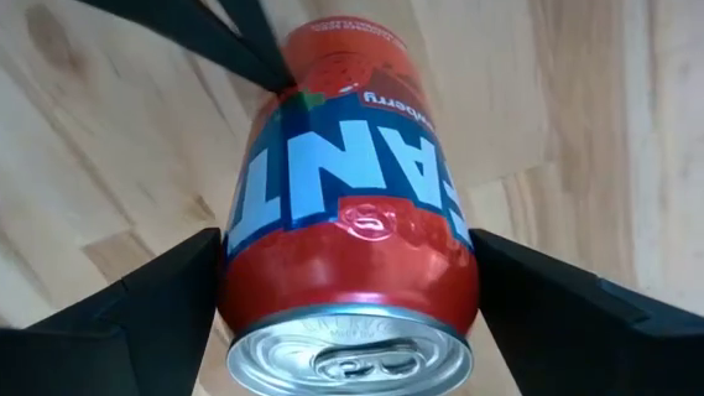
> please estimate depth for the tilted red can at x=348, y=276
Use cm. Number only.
7.5
